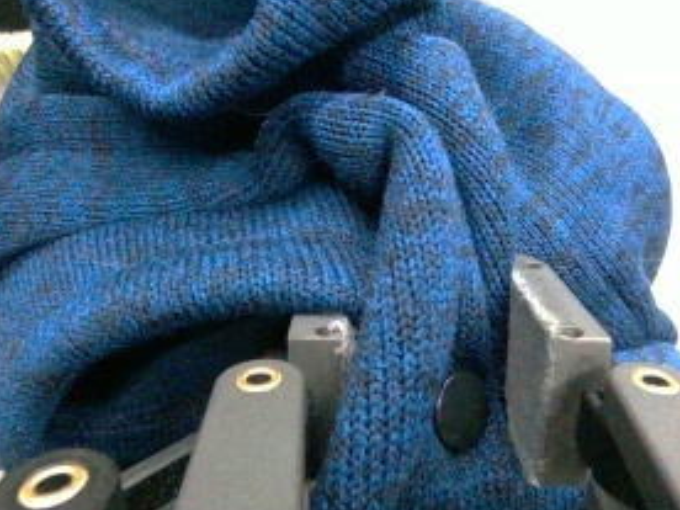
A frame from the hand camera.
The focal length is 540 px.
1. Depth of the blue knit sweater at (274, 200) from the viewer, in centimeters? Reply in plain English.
Somewhere near 9.5 centimetres.
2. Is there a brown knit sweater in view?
No
